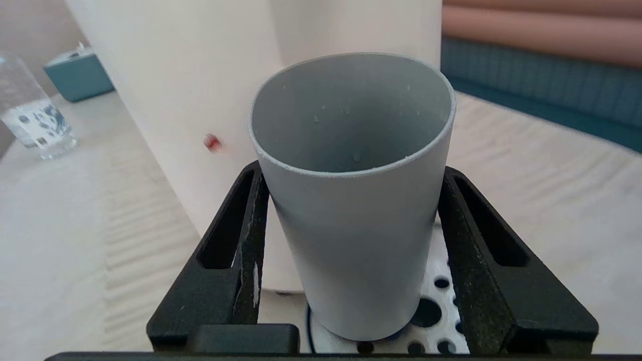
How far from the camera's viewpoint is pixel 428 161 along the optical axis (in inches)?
3.50

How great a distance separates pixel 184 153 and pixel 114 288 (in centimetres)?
18.4

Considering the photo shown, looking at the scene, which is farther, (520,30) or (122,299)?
(520,30)

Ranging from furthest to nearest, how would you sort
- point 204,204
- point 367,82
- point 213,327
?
point 204,204 > point 367,82 > point 213,327

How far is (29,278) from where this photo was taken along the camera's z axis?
31.4 centimetres

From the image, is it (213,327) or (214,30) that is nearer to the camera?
(213,327)

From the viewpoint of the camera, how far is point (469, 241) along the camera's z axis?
0.297 ft

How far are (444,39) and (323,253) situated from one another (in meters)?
1.334

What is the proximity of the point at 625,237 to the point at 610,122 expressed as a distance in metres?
0.850

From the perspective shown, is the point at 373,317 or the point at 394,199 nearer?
the point at 394,199

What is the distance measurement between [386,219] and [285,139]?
0.057m

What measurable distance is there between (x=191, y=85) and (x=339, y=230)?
9.9 centimetres

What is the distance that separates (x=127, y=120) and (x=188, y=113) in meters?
0.558

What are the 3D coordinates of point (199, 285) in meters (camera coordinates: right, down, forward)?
(-0.029, 0.024, 0.079)

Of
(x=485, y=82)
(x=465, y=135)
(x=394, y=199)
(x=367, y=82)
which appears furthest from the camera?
(x=485, y=82)

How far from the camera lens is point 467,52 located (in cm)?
115.9

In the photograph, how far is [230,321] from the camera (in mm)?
72

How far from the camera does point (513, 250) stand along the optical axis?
8.8 centimetres

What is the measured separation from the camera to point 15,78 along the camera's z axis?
484mm

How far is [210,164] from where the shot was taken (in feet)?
0.569

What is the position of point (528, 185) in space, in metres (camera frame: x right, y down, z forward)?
(0.191, 0.001, 0.295)

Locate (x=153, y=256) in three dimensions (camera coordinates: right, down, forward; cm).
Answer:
(-15.5, 6.7, 30.7)

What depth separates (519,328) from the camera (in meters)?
0.067
